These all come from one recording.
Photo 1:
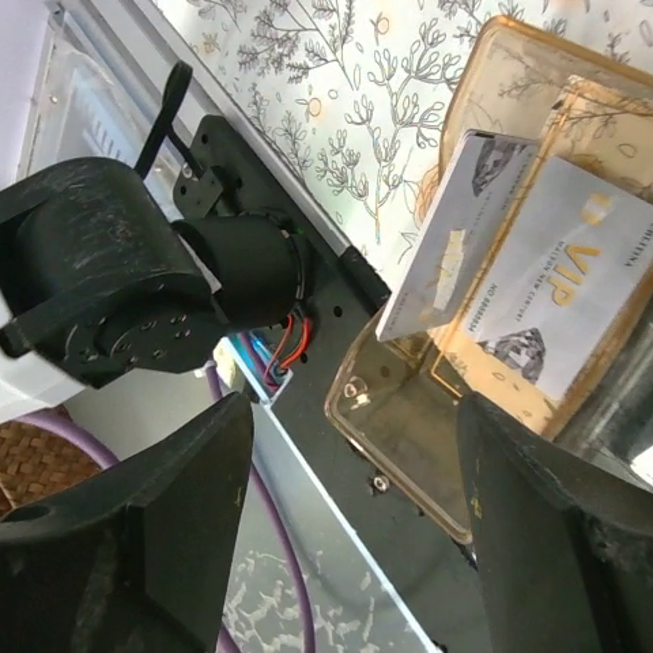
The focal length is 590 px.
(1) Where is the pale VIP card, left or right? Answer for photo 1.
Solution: Right
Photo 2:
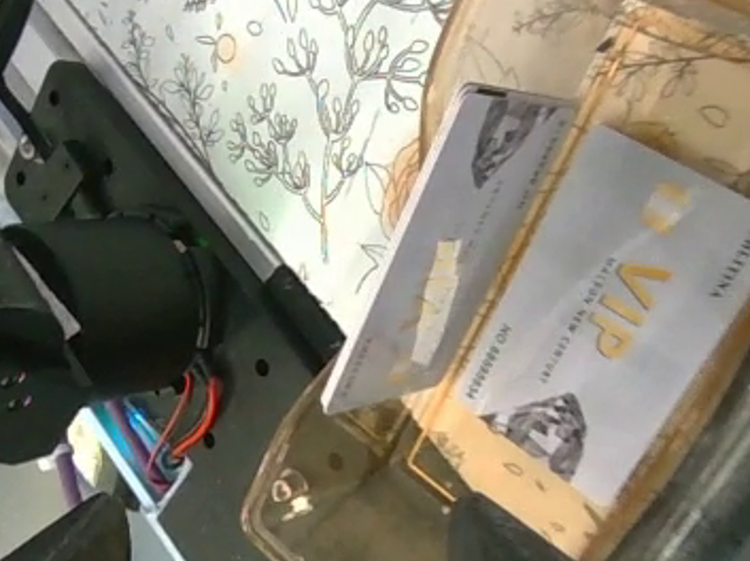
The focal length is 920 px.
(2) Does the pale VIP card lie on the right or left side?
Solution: Right
